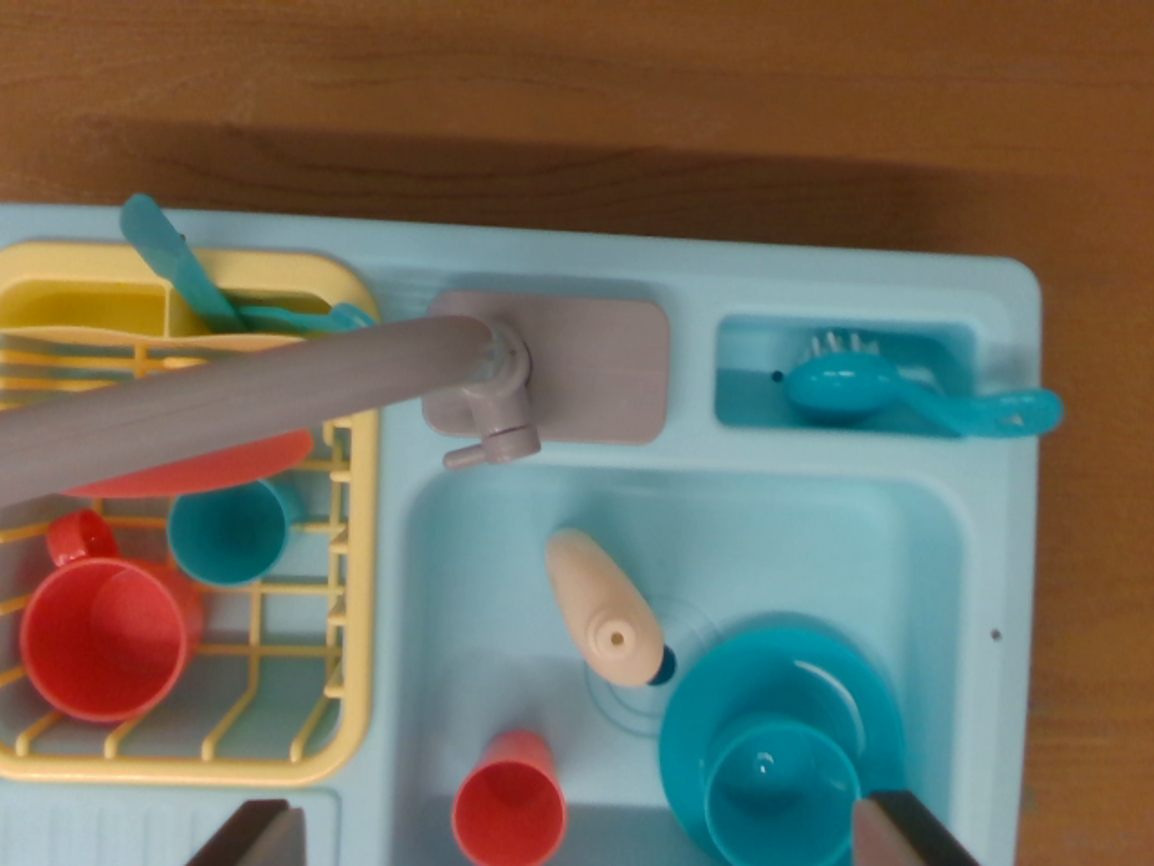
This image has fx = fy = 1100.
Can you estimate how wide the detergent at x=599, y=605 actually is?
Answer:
2.9 centimeters
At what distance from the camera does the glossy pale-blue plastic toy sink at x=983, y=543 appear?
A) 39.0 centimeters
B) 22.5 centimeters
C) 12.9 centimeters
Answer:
A
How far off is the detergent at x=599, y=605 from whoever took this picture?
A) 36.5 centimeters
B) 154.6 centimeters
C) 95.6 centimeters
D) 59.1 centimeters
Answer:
A
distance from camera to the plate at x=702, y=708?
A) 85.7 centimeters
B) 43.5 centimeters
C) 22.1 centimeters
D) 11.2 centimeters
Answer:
B
